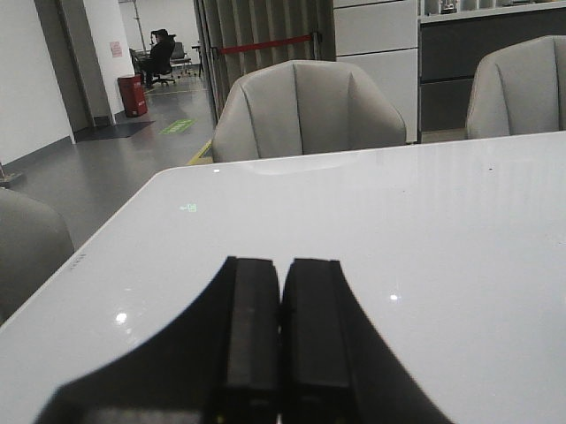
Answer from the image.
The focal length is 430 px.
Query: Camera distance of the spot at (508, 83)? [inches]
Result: ~40.2 in
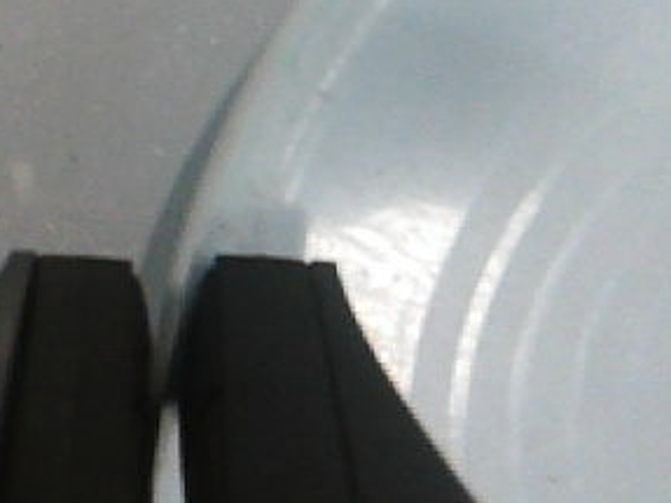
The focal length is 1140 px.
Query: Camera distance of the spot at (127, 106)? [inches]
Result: ~4.8 in
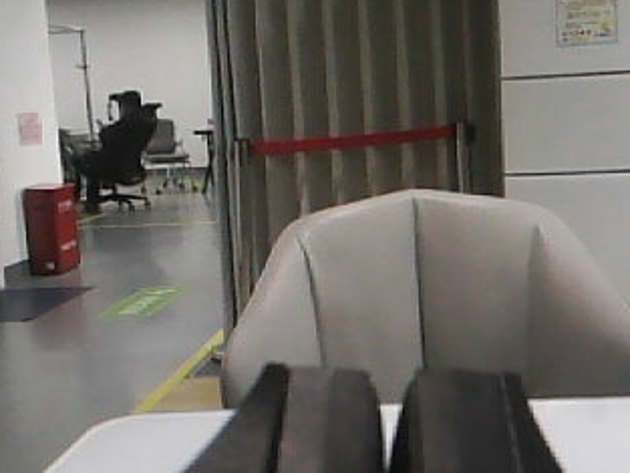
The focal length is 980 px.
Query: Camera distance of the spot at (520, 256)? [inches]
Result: ~46.7 in
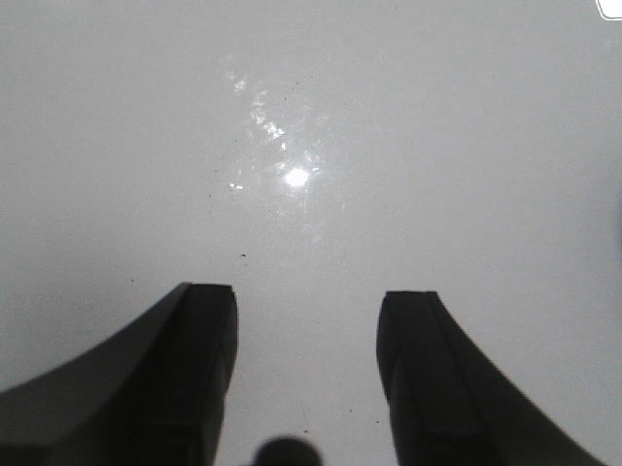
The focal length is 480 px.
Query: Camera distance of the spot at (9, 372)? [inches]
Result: ~11.6 in
